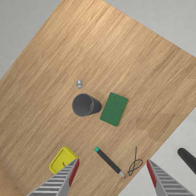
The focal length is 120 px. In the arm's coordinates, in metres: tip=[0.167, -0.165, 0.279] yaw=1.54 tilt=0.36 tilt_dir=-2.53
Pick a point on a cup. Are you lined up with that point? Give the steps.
Cup: at (85, 105)
Spot straight below the gripper: (132, 129)
Gap right in the image ≈ -0.172 m
Gap up in the image ≈ 0.085 m
Image right, in the arm's axes = (cos(yaw), sin(yaw)) = (cos(1.54), sin(1.54)) = (0.031, 1.000)
Image up, in the arm's axes = (-sin(yaw), cos(yaw)) = (-1.000, 0.031)
Move = gap right × image right + gap up × image up = -0.172 × (0.031, 1.000) + 0.085 × (-1.000, 0.031) = (-0.090, -0.169) m
Goal = tip + move = (0.167, -0.165) + (-0.090, -0.169) = (0.077, -0.334) m
Length of the move = √((-0.090)² + (-0.169)²) = 0.191 m
Lined up (within 0.02 m)? 0.191 ≥ 0.02, so no
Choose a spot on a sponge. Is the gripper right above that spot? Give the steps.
Sponge: at (114, 109)
Spot straight below the gripper: (132, 129)
Gap right in the image ≈ -0.060 m
Gap up in the image ≈ 0.071 m
Image right, in the arm's axes = (cos(yaw), sin(yaw)) = (cos(1.54), sin(1.54)) = (0.031, 1.000)
Image up, in the arm's axes = (-sin(yaw), cos(yaw)) = (-1.000, 0.031)
Move = gap right × image right + gap up × image up = -0.060 × (0.031, 1.000) + 0.071 × (-1.000, 0.031) = (-0.073, -0.058) m
Goal = tip + move = (0.167, -0.165) + (-0.073, -0.058) = (0.094, -0.223) m
Length of the move = √((-0.073)² + (-0.058)²) = 0.093 m
Lined up (within 0.02 m)? 0.093 ≥ 0.02, so no
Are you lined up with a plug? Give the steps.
Plug: at (79, 83)
Spot straight below the gripper: (132, 129)
Gap right in the image ≈ -0.209 m
Gap up in the image ≈ 0.173 m
Image right, in the arm's axes = (cos(yaw), sin(yaw)) = (cos(1.54), sin(1.54)) = (0.031, 1.000)
Image up, in the arm's axes = (-sin(yaw), cos(yaw)) = (-1.000, 0.031)
Move = gap right × image right + gap up × image up = -0.209 × (0.031, 1.000) + 0.173 × (-1.000, 0.031) = (-0.179, -0.204) m
Goal = tip + move = (0.167, -0.165) + (-0.179, -0.204) = (-0.012, -0.369) m
Length of the move = √((-0.179)² + (-0.204)²) = 0.271 m
Lined up (within 0.02 m)? 0.271 ≥ 0.02, so no
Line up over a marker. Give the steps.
Marker: at (109, 161)
Spot straight below the gripper: (132, 129)
Gap right in the image ≈ -0.079 m
Gap up in the image ≈ -0.116 m
Image right, in the arm's axes = (cos(yaw), sin(yaw)) = (cos(1.54), sin(1.54)) = (0.031, 1.000)
Image up, in the arm's axes = (-sin(yaw), cos(yaw)) = (-1.000, 0.031)
Move = gap right × image right + gap up × image up = -0.079 × (0.031, 1.000) + (-0.116) × (-1.000, 0.031) = (0.114, -0.083) m
Goal = tip + move = (0.167, -0.165) + (0.114, -0.083) = (0.281, -0.248) m
Length of the move = √(0.114² + (-0.083)²) = 0.141 m
Lined up before moving (within 0.02 m)? 0.141 ≥ 0.02, so no
